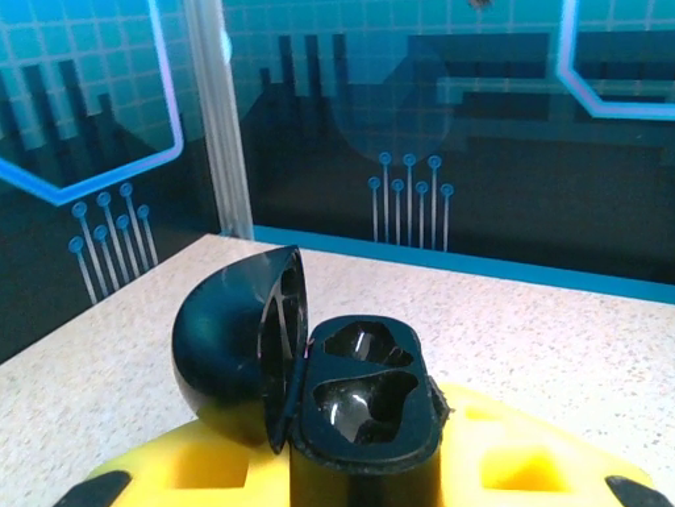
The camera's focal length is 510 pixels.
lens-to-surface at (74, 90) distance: 0.604 metres
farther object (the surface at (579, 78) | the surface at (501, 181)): The surface at (501, 181)
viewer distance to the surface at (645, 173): 0.586 metres
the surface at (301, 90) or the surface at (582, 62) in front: The surface at (582, 62)
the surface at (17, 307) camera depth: 0.584 metres
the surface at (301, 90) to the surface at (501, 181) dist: 0.314 metres
